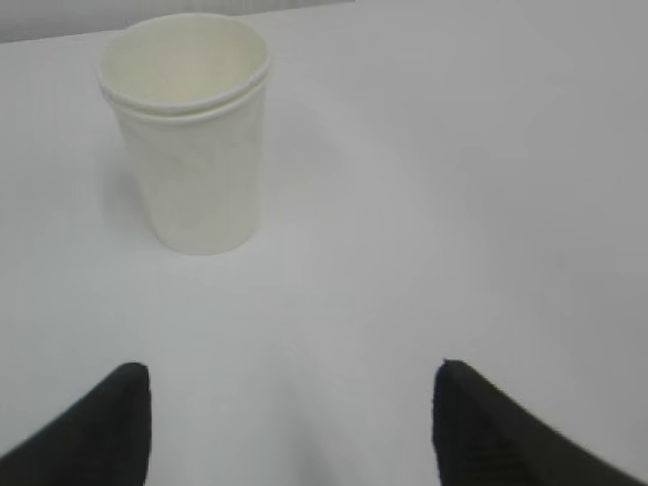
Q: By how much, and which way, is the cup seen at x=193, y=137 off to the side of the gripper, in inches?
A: left 1.4
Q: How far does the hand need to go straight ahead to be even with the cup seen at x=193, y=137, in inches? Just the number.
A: 4.4
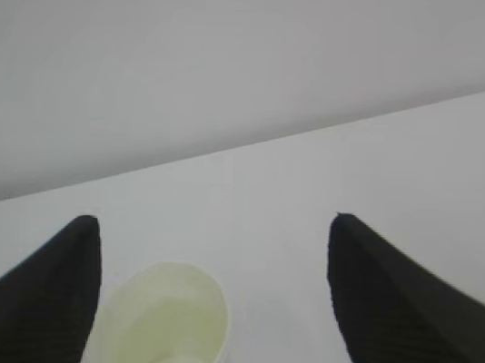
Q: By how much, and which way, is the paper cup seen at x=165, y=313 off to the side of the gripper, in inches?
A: left 1.0
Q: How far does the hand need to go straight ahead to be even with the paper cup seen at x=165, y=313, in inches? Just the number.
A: 3.7
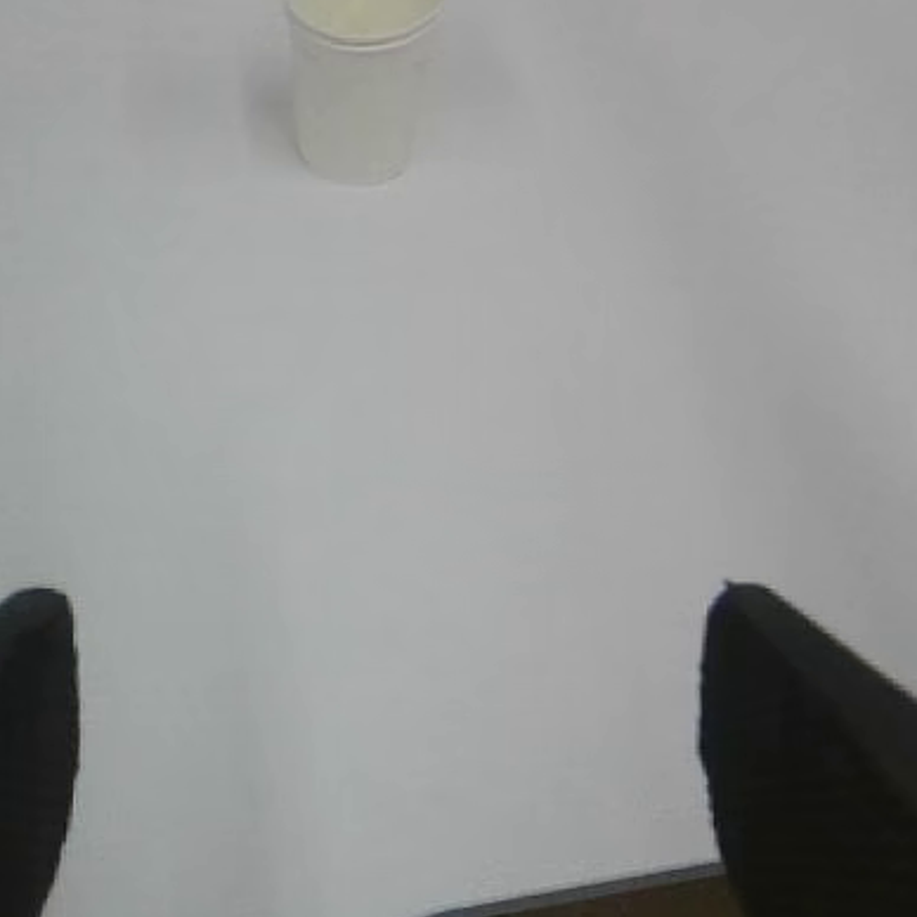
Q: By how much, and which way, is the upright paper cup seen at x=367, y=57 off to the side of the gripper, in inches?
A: left 0.2
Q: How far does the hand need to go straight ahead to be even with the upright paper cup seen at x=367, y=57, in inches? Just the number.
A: 14.8
